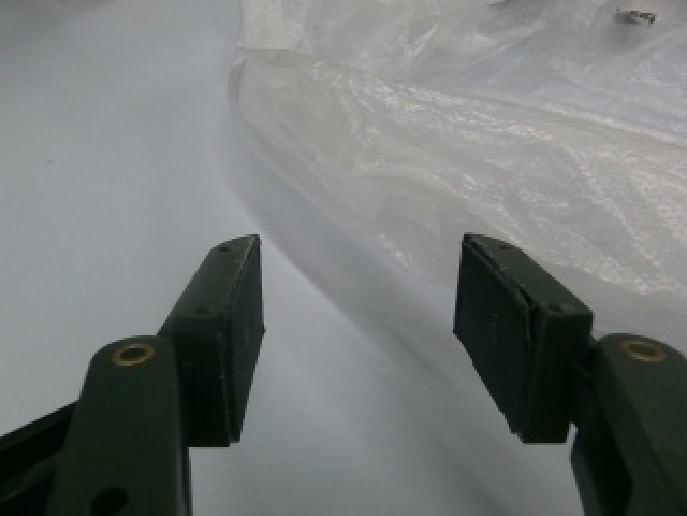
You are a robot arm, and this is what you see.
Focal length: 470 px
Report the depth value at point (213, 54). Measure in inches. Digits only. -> 9.1
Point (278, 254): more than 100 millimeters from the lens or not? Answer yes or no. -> yes
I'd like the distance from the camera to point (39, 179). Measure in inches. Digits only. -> 7.9
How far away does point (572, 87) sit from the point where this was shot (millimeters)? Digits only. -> 181
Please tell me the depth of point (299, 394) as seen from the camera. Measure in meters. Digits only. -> 0.136
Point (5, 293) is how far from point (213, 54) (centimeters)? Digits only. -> 14.3
